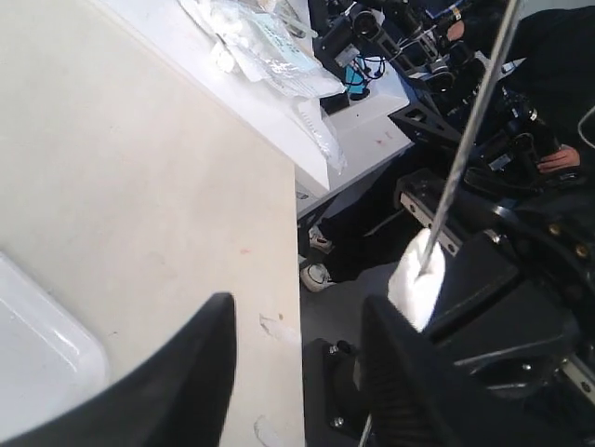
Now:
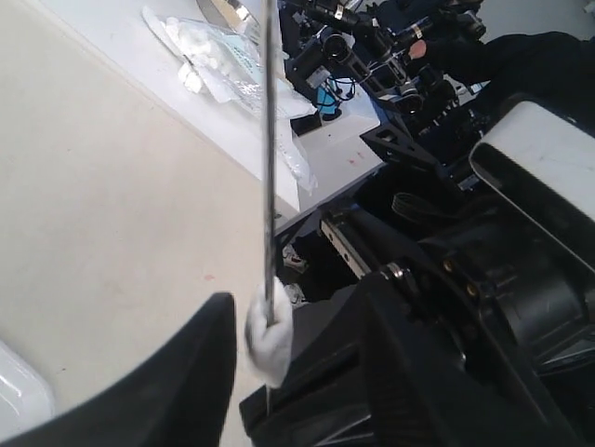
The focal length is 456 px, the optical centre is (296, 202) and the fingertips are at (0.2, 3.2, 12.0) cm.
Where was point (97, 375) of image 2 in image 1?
[145, 339]
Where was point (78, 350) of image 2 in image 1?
[127, 315]
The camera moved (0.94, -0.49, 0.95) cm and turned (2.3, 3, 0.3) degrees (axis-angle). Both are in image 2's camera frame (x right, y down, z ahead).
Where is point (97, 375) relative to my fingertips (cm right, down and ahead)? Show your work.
Same point in image 1: (145, 339)
Lens distortion: small, but the point shifts too little to triangulate reliably
Depth ≈ 32.5 cm
Right of the camera ≈ -14.0 cm
Down from the camera ≈ 12.2 cm
Offset = (right, down, depth) - fingertips = (-14.0, 12.2, 32.5) - (0.2, 3.2, 12.0) = (-14.2, 9.0, 20.5) cm
Between the fingers? no
